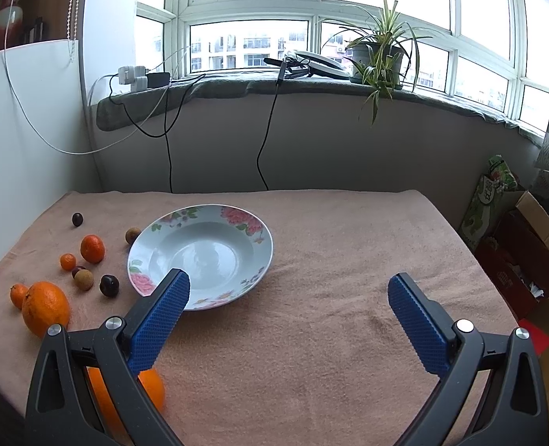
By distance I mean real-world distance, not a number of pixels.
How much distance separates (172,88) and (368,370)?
0.601 meters

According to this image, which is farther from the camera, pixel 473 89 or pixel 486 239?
pixel 473 89

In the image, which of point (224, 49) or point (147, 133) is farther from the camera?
point (224, 49)

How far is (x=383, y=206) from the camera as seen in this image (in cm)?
39.6

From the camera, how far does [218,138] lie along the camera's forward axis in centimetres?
51.1

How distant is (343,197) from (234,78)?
34.8 centimetres

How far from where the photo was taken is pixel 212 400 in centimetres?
15.8

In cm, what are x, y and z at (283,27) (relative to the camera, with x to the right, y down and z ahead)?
(3.5, -100.8, 95.4)

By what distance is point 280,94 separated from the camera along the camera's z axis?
459 millimetres

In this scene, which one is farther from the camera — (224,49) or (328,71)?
(224,49)

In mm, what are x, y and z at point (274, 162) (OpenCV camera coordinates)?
(-1, -140, 546)

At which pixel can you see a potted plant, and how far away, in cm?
(376, 54), 36.9 cm

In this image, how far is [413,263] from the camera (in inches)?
11.12

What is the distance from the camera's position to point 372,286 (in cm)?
25.7

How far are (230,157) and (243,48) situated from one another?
93.2 centimetres

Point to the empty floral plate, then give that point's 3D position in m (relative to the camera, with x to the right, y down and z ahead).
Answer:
(203,249), at (-0.093, 0.036, 0.308)

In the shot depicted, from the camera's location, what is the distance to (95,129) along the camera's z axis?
1.610ft

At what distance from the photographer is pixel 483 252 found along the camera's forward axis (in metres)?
0.562

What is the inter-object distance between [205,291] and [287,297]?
0.090 meters
